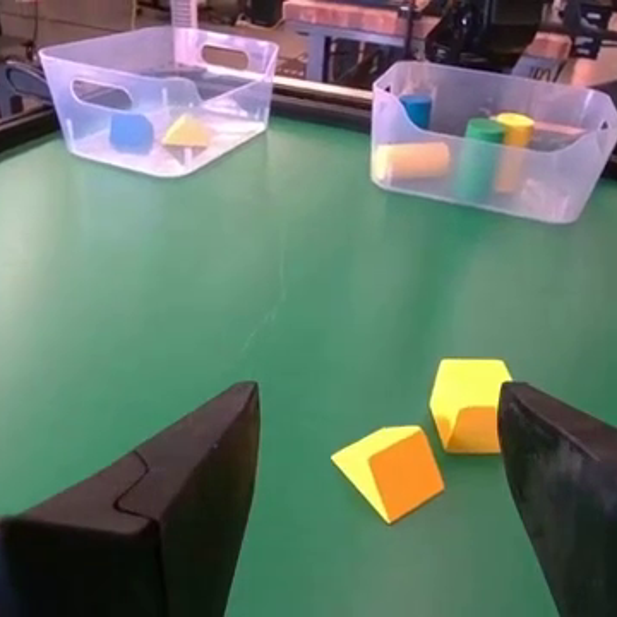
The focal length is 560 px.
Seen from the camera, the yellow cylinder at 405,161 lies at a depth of 18 inches.
